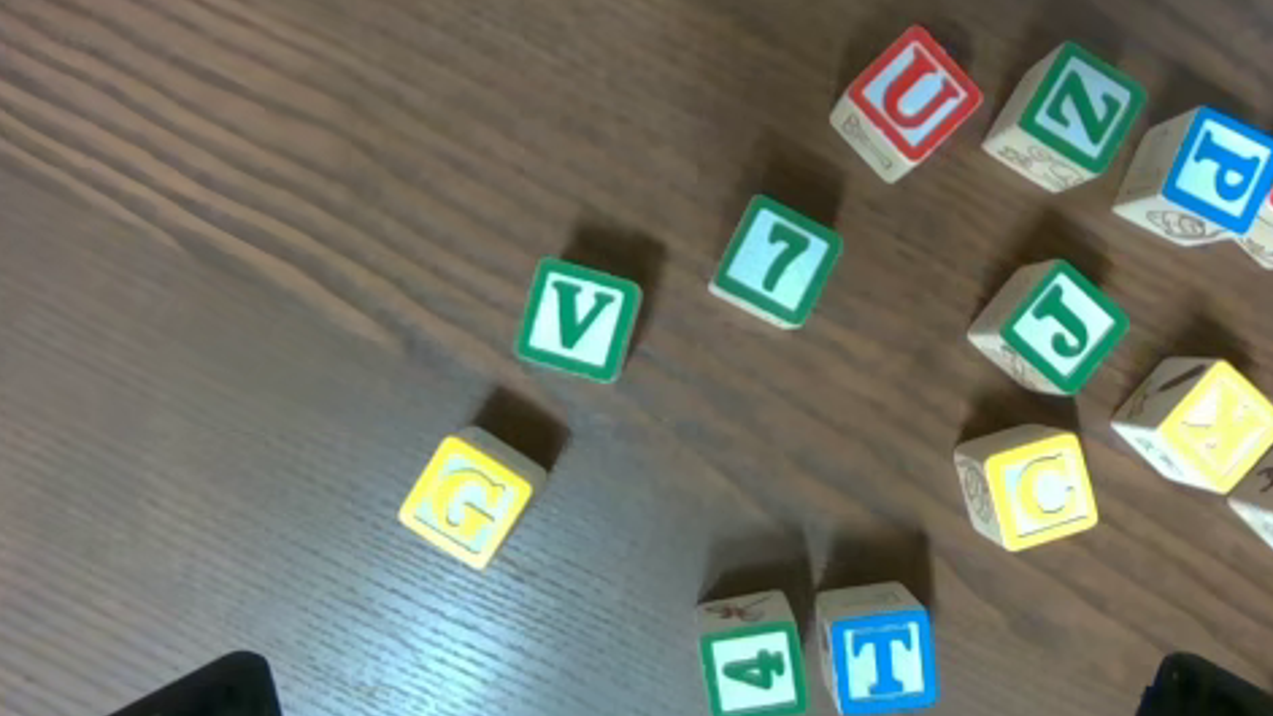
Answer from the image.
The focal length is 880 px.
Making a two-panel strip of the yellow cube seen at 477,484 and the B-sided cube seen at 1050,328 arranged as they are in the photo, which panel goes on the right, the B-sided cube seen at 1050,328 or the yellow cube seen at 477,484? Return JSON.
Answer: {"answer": "the B-sided cube"}
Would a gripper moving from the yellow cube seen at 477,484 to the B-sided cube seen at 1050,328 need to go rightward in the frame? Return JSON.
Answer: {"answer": "yes"}
